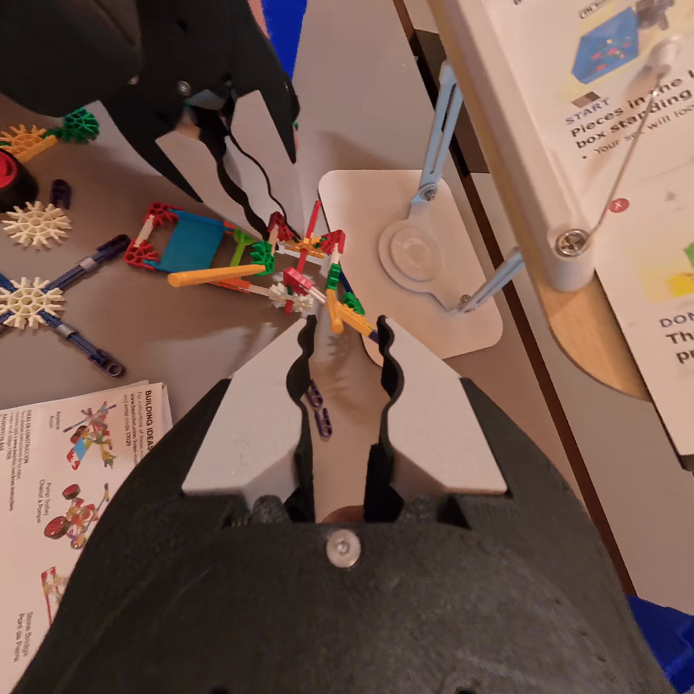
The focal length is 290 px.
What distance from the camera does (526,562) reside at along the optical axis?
0.167ft

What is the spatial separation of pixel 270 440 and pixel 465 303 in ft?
0.817

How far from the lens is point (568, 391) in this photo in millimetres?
330

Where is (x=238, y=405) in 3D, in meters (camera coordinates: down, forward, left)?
(0.016, 0.083, 0.031)

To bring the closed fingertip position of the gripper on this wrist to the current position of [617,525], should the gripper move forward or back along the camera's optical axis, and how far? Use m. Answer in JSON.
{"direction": "forward", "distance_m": 0.147}

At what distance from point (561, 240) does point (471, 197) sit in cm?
30.1

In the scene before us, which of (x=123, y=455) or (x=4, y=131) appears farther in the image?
(x=4, y=131)

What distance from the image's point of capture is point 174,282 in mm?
164

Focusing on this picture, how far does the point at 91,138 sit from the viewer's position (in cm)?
25.4

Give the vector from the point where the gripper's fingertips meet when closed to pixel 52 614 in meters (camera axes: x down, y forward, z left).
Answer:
(0.160, 0.005, 0.160)

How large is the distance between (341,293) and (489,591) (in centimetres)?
25.5

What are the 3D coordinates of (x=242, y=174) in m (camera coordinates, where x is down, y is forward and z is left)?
(-0.170, 0.287, 0.103)

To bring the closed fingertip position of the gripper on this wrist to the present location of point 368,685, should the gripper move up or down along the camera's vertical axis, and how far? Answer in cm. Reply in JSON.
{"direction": "down", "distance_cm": 5.7}

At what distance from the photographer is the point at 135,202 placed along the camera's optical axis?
25.1 centimetres

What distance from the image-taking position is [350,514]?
0.761ft

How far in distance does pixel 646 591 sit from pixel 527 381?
0.229 meters

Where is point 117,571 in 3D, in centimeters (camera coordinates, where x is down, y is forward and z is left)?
(3.8, 4.9, 3.9)

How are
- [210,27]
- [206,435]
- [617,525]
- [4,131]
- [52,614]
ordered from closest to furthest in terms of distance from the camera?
[206,435] < [210,27] < [52,614] < [4,131] < [617,525]

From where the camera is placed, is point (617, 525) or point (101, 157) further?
point (617, 525)

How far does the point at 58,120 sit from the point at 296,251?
237 mm

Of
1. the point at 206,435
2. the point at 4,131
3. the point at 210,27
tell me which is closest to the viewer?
the point at 206,435

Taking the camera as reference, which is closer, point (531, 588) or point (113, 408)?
point (531, 588)

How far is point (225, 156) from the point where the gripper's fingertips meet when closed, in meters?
0.245

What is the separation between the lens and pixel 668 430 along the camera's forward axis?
0.111 meters

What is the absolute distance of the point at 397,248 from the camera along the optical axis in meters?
0.303

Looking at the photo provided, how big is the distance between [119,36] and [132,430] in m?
0.196

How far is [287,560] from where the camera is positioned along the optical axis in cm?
4.8
